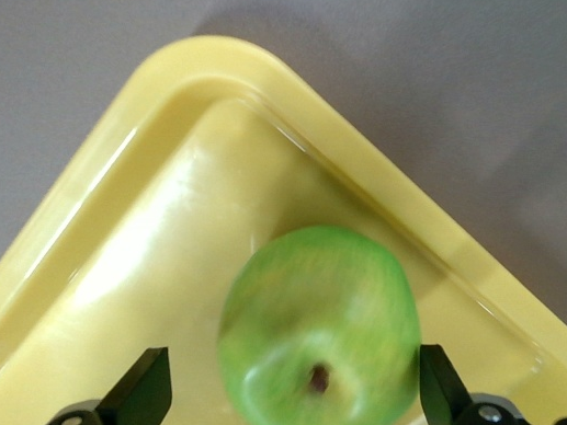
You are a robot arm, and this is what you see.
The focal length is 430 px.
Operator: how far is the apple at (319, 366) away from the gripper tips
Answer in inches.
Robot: About 1 inch
